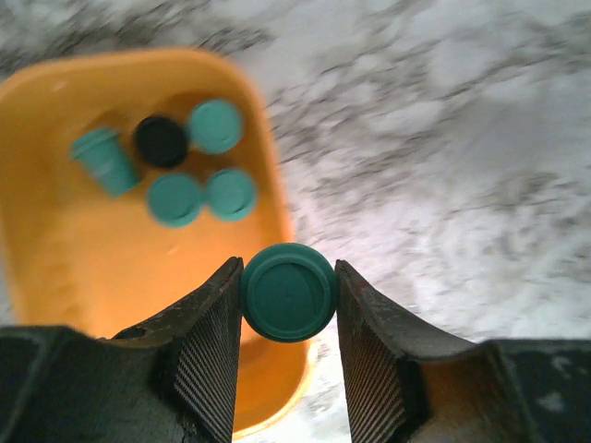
Estimate the camera's range to pixel column 430, row 350.
6.2 cm
Please tell me the depth of pixel column 132, row 341 as seen from the camera.
6.9 cm
Is it the case that the teal coffee capsule at column 288, row 292 is closer to the camera than the basket at column 66, row 248? Write 1 for yes and 0 for no.
1
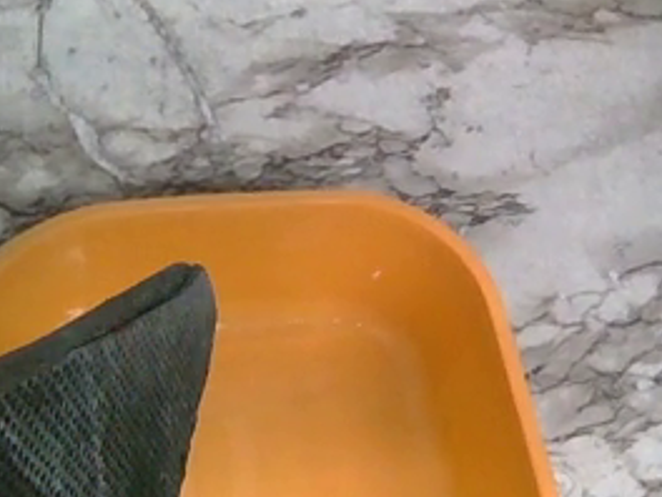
Estimate the camera's range to pixel column 384, row 136.
42.8 cm
Please tell me the depth of pixel column 81, row 64 as seen from the camera.
42.5 cm
Is it the case that pixel column 319, row 124 is closer to the camera than pixel column 457, row 427? Write 1 for yes and 0 for no.
0
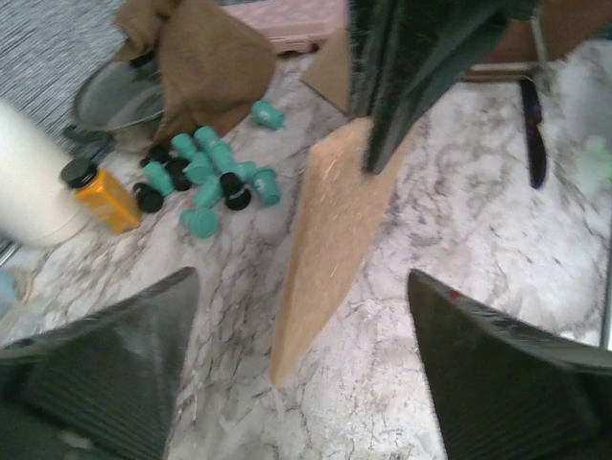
Estimate the camera's range to the thin tan board at column 330, row 230.
16.2 cm
Please tell me the depth of pixel column 556, row 338 as seen from the camera.
8.0 cm
Is it the case that pixel column 435, row 206 is closer to the camera than pixel column 593, row 46? Write 1 for yes and 0 for no.
1
